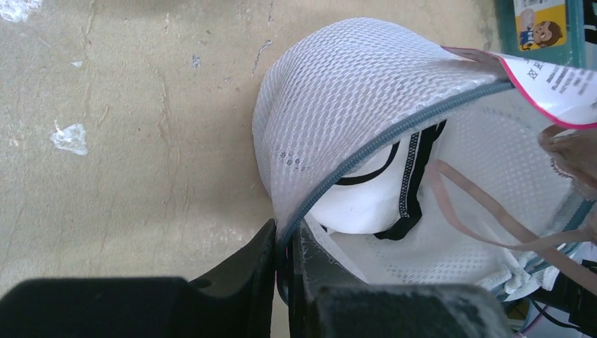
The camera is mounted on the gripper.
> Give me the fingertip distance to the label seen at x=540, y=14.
Around 14.8 inches.
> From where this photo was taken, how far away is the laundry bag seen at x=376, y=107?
Around 4.2 inches.
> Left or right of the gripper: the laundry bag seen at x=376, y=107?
Right.
